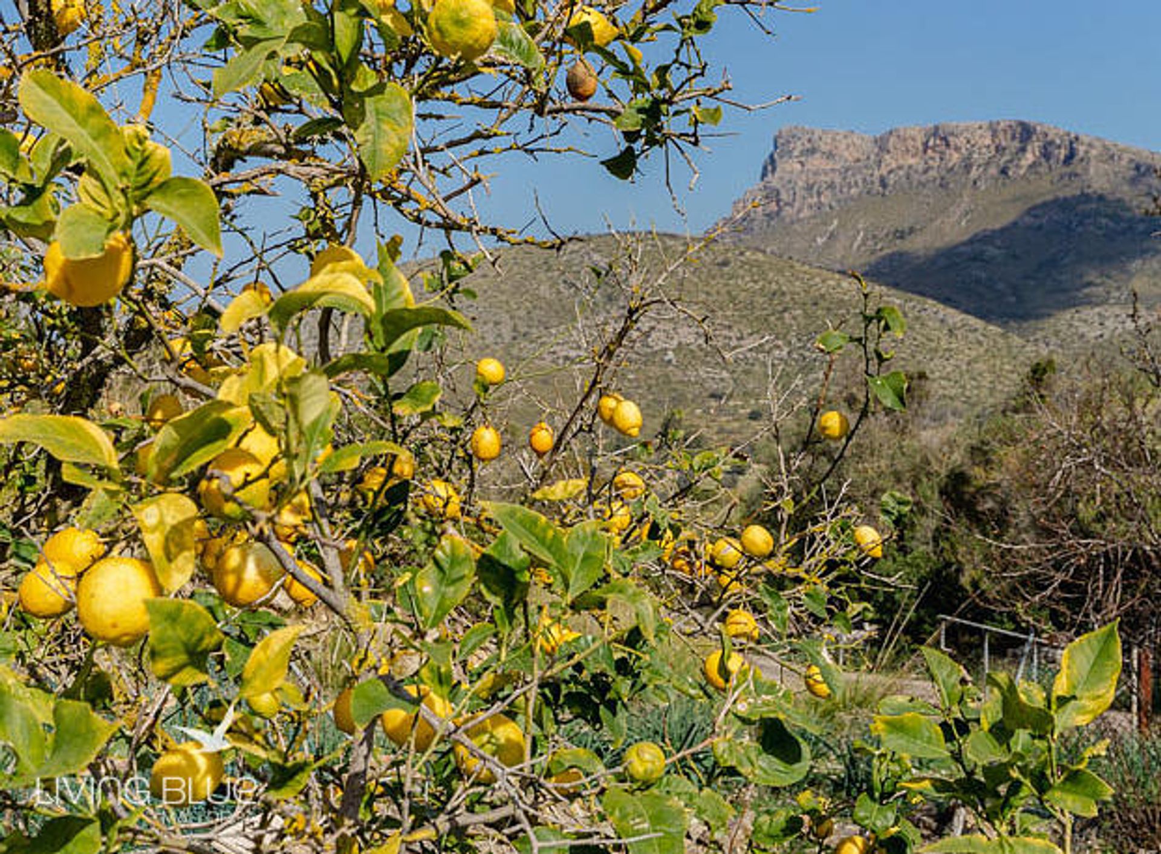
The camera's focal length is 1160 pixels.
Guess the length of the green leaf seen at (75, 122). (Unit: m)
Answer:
0.096 m
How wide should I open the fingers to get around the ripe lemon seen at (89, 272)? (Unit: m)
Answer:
0.058 m
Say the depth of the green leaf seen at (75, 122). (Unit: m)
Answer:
0.777 m
